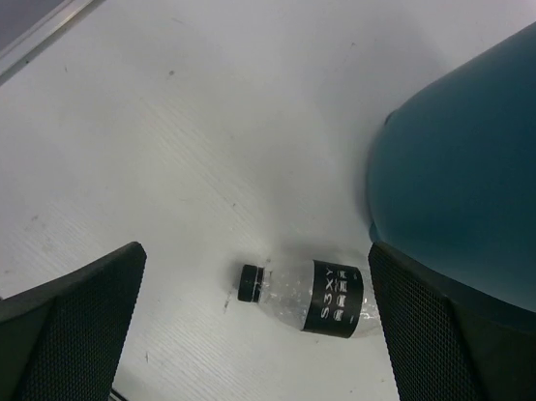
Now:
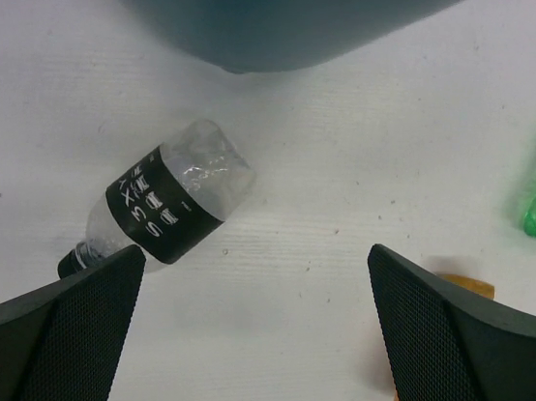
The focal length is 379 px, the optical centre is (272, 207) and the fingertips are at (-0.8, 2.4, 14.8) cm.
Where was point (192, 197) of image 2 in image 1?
[358, 319]
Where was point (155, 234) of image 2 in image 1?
[322, 315]
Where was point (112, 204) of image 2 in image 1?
[316, 277]
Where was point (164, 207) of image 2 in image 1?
[342, 309]
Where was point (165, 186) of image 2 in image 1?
[353, 300]
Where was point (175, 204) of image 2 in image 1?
[348, 313]
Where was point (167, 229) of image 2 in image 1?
[329, 319]
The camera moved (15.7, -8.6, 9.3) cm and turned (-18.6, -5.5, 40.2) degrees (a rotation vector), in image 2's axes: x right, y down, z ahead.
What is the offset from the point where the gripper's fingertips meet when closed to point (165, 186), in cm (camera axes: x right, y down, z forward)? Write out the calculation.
Match in image 1: (353, 300)
Lens distortion: small
Without the rotation = (353, 300) rotated by (18.6, 5.5, -40.2) degrees = (389, 97)
Parallax in x = 389 − 165 = 224 px
Pixels from centre = 389 − 272 = 117 px
Depth = (focal length × move right − pixels from centre × move ahead) / parallax = (379 × 15.7 − 117 × 9.3) / 224 = (5950.3 − 1088.1) / 224 = 4862.2 / 224 = 21.7 cm
Right of the camera = (x − centre x) × depth / focal length = (165 − 272) × 21.7 / 379 = -6.1 cm
Down from the camera = (y − centre y) × depth / focal length = (186 − 207) × 21.7 / 379 = -1.2 cm
From the fingertips = (right, down, depth) − fingertips = (-6.1, -1.2, 21.7) − (-0.8, 2.4, 14.8) = (-5.3, -3.6, 6.9) cm
Between the fingers? no
